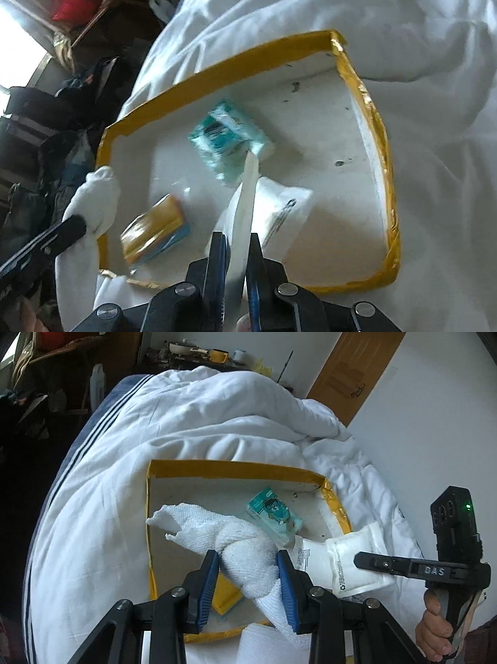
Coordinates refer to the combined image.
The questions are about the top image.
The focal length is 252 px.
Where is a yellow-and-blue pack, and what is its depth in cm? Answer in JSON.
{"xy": [155, 229], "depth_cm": 22.3}
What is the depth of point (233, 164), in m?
0.210
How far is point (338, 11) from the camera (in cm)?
21.3
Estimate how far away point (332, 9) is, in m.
0.216
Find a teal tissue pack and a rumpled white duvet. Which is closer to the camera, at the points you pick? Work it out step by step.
Teal tissue pack: at (225, 140), depth ≈ 21.8 cm
Rumpled white duvet: at (419, 13), depth ≈ 24.9 cm
Comparison: 21.8 < 24.9
Answer: teal tissue pack
